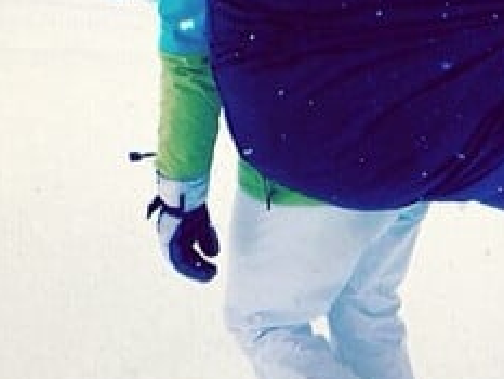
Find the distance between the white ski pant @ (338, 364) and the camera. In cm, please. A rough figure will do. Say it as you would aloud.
one hundred seventy-nine centimetres
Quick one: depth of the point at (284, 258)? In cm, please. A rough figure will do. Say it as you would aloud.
one hundred seventy-six centimetres
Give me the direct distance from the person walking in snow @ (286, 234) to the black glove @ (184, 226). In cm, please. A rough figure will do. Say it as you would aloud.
seventeen centimetres
